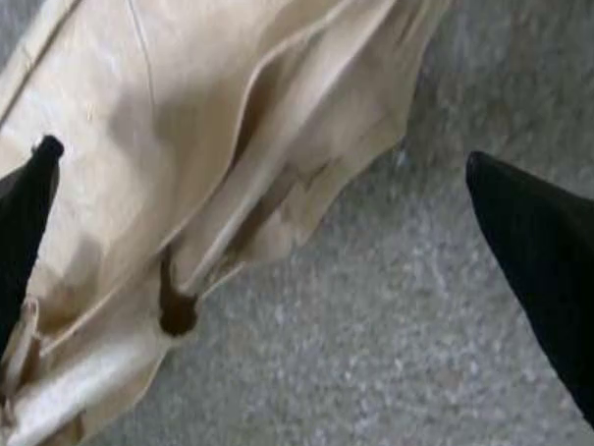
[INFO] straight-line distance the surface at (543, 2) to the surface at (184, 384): 13.7cm
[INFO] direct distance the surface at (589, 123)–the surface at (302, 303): 8.4cm
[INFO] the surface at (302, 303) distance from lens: 15.3cm
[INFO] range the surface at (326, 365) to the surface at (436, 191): 5.2cm
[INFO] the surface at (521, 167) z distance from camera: 13.5cm
